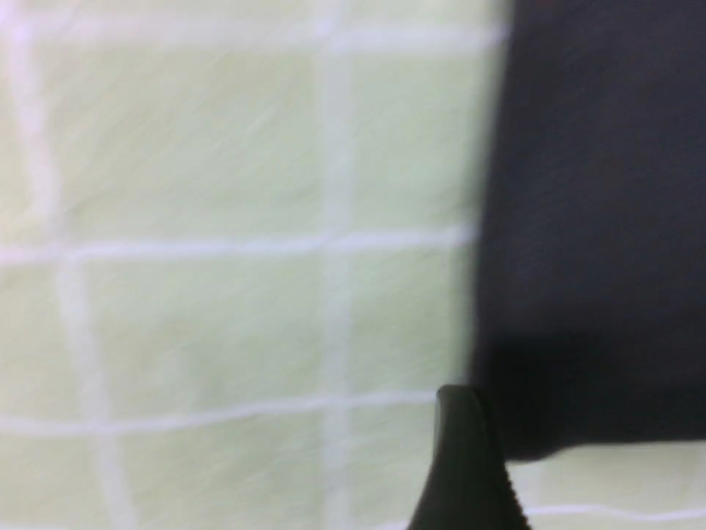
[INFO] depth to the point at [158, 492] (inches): 6.0
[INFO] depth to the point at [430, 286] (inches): 5.3
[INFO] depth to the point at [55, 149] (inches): 4.5
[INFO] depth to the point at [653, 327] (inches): 5.6
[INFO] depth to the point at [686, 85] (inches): 4.6
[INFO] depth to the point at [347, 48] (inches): 4.3
